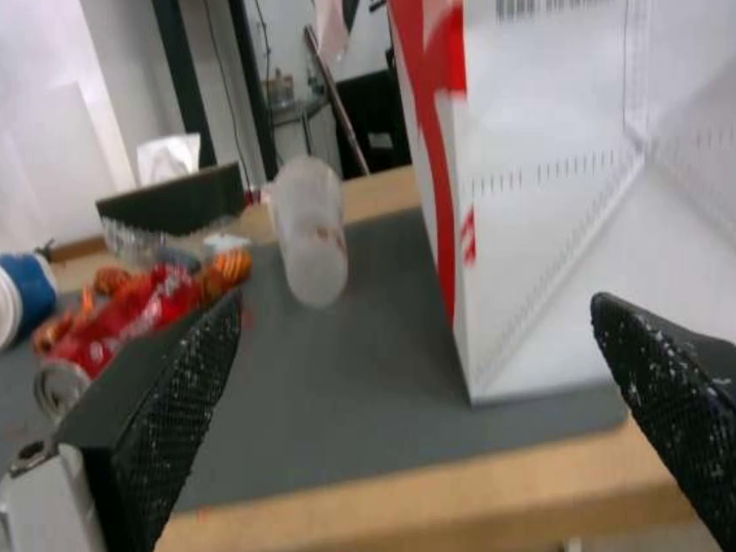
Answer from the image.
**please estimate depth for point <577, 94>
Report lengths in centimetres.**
18.7 centimeters

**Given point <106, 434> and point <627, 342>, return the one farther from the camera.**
Point <627, 342>

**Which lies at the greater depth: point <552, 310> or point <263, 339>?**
Point <263, 339>

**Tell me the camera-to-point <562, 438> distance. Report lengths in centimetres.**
20.4 centimeters

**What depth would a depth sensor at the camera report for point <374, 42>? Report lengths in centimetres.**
259.9 centimeters

